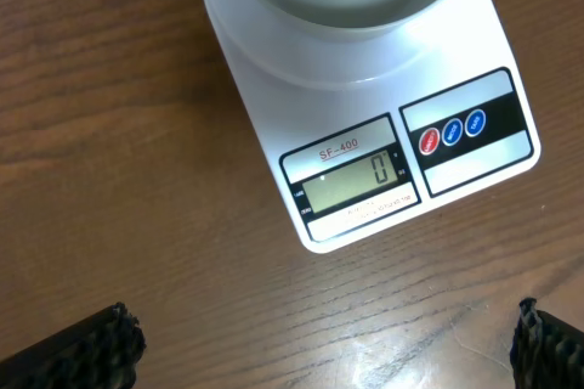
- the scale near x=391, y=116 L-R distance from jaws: Right: 1.4 inches.
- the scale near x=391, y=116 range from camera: 8.7 inches.
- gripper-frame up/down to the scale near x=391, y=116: Up: 0.5 inches.
